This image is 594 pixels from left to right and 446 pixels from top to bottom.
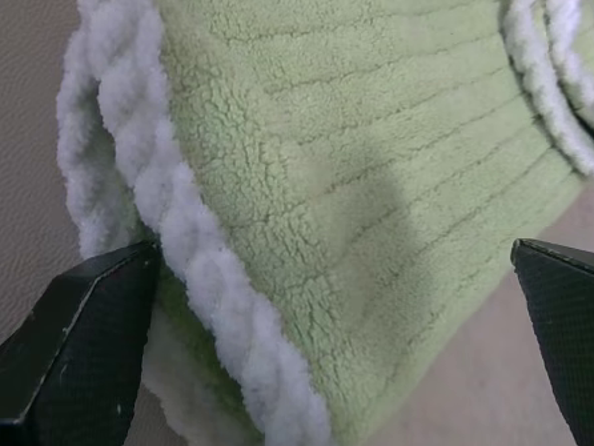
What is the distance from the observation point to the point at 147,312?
83 millimetres

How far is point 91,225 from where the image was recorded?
0.087m

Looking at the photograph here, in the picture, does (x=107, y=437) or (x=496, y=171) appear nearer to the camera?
(x=107, y=437)

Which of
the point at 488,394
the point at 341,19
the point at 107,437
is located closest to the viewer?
the point at 107,437

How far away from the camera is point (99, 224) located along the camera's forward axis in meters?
0.087

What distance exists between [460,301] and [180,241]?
3.47 inches

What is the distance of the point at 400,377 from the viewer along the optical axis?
0.114m

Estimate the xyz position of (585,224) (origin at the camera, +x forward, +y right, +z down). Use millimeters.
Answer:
(232, 127, 1)

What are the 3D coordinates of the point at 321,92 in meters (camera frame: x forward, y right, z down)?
(0.121, 0.006, -0.030)

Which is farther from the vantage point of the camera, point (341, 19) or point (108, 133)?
point (341, 19)

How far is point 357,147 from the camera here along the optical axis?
0.125 meters

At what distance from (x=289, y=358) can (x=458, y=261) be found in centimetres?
7.7

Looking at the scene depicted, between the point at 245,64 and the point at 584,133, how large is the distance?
0.168 meters

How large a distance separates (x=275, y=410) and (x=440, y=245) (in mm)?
75

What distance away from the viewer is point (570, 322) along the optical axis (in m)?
0.084

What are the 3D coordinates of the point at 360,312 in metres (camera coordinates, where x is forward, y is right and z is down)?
(0.104, 0.012, 0.018)

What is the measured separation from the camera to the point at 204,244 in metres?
0.080

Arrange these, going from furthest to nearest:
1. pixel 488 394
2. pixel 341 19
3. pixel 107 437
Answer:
1. pixel 488 394
2. pixel 341 19
3. pixel 107 437

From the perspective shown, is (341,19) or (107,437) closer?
(107,437)

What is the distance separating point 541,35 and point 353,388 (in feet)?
0.558

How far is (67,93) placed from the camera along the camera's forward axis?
0.285 feet

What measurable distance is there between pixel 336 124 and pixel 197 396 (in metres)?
0.067

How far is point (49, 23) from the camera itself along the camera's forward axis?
0.101m
